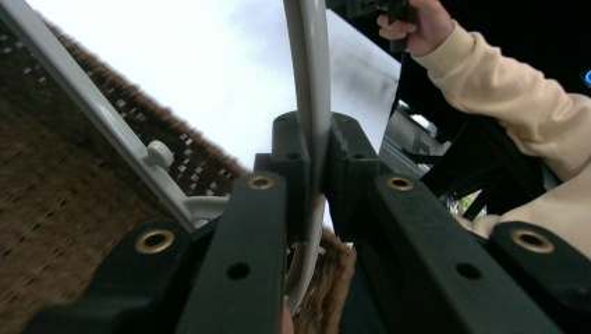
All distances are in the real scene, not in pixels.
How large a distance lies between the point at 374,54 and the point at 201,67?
15.58 inches

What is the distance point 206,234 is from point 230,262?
22 millimetres

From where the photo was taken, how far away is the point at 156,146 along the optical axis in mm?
132

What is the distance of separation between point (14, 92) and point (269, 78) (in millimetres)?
277

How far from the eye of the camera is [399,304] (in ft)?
0.220

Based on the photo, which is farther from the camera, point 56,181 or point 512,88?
point 512,88

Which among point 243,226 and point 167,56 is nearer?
point 243,226

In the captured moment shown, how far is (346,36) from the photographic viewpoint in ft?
2.005

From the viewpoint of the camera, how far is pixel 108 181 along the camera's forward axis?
0.255 metres

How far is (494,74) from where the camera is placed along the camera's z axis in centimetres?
45.4

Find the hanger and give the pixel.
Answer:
(312, 103)

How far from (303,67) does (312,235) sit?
5.8 cm

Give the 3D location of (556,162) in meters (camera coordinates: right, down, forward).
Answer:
(0.422, -0.008, 0.485)

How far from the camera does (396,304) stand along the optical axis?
0.226 feet

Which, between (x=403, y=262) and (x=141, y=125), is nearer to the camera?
(x=403, y=262)

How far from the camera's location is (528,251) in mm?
60

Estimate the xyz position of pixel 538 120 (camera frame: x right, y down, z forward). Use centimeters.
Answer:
(38.7, -7.5, 47.8)

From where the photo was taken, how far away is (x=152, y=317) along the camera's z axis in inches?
1.97
